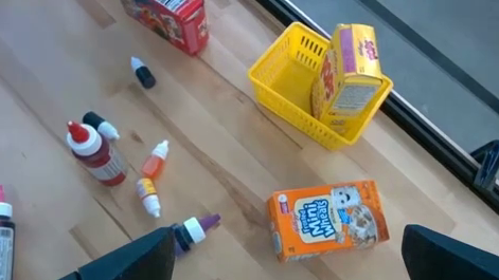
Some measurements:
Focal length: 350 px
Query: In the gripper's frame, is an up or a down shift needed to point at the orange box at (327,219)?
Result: down
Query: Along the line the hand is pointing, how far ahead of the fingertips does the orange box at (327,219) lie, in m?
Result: 0.245 metres
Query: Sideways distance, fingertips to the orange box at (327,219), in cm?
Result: 5.7 centimetres to the right
